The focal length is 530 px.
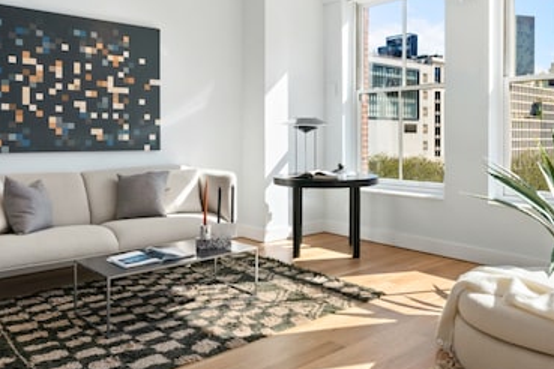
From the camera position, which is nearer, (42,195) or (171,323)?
(171,323)

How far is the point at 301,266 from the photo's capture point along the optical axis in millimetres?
4456

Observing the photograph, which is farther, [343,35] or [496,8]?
[343,35]

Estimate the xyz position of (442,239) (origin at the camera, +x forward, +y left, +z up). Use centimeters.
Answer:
(478, -151, -50)

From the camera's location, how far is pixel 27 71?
14.1 feet

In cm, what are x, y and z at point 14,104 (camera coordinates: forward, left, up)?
(428, 204, 64)

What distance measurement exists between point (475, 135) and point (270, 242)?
7.46 ft

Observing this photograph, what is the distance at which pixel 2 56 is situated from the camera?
4.20 m

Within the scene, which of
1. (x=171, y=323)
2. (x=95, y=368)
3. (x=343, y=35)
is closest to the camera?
(x=95, y=368)

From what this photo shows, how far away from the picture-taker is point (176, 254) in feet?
11.3

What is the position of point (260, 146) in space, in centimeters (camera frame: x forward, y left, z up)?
(547, 16, 40)

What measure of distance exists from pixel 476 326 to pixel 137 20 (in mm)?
3978

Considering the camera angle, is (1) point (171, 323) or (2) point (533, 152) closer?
(1) point (171, 323)

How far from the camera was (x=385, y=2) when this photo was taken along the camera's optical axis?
539cm

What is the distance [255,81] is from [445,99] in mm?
1960

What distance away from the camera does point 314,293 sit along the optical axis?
371cm

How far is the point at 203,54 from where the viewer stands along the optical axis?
537cm

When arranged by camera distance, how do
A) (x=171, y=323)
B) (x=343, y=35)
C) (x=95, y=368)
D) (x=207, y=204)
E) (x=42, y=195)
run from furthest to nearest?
(x=343, y=35) > (x=207, y=204) > (x=42, y=195) > (x=171, y=323) > (x=95, y=368)

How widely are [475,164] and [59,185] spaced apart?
3407mm

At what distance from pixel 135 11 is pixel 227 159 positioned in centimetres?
172

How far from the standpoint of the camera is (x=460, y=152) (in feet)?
14.9

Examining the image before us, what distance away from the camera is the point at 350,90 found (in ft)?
18.8

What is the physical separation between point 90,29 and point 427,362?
3.78 meters
